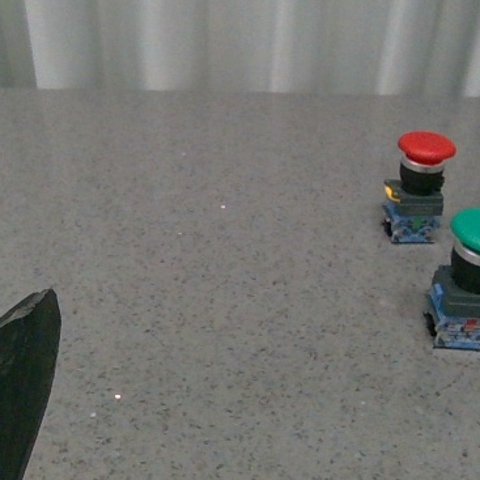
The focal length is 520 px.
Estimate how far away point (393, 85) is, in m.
0.672
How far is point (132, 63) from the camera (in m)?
0.682
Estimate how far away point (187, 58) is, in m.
0.674
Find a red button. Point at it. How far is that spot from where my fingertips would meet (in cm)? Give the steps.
Where the fingertips would meet: pixel (263, 302), depth ≈ 10.2 cm
Red button: pixel (425, 148), depth ≈ 35.4 cm
Ahead = object depth - fingertip depth = 35.4 - 10.2 = 25.2 cm
Right of the fingertips ≈ 13.2 cm
Down from the fingertips ≈ -5.1 cm
Straight-line distance = √(ahead² + right² + down²) = √(25.2² + 13.2² + (-5.1)²) = 28.9 cm
